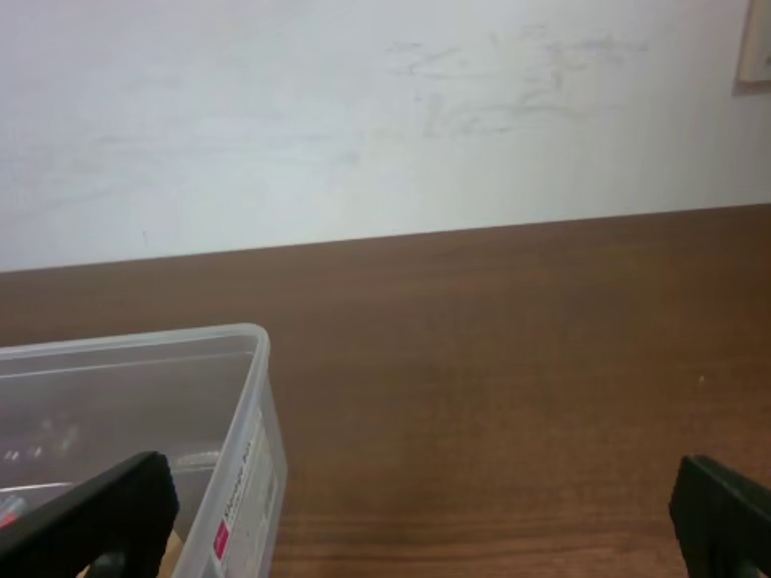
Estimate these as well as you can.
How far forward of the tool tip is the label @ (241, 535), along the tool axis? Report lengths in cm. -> 8.2
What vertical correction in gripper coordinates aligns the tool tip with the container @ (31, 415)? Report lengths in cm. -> 12.6 down
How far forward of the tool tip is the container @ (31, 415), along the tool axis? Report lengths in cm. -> 17.5
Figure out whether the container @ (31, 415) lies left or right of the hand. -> left
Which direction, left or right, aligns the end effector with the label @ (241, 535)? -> left
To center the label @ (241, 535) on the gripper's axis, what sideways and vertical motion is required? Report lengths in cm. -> 7.4 left; 11.4 down
